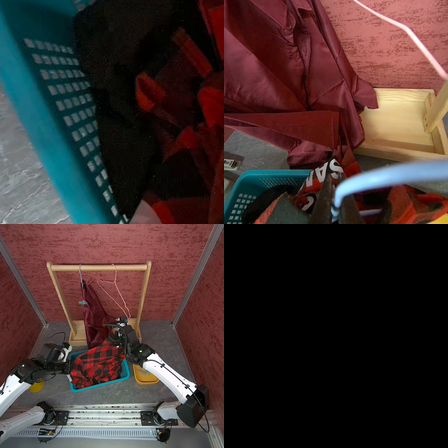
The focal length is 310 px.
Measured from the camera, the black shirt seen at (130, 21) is 21 centimeters away.
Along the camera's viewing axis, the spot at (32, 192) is 31 centimeters out.
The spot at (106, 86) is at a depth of 23 centimeters.
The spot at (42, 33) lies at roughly 25 centimeters from the camera.
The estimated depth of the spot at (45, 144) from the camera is 21 centimeters.
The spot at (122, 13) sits 22 centimeters from the camera.
